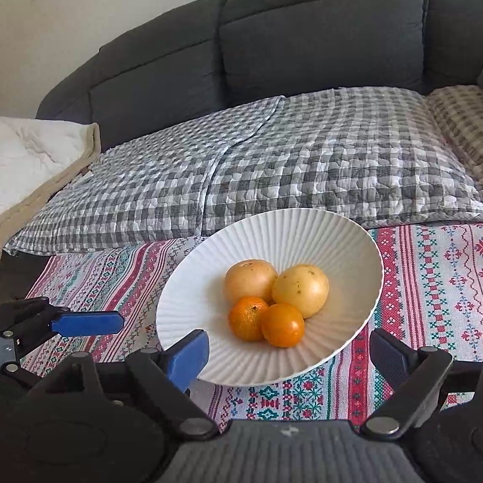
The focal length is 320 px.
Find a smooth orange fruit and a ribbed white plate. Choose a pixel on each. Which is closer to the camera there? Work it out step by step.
Smooth orange fruit: pixel (283, 325), depth ≈ 23.4 cm
Ribbed white plate: pixel (290, 237), depth ≈ 33.8 cm
Comparison: 23.4 < 33.8
Closer to the camera: smooth orange fruit
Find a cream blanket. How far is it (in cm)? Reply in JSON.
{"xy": [49, 155], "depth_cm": 95.2}
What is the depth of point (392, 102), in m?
0.565
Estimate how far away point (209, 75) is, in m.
0.811
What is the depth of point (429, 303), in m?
0.253
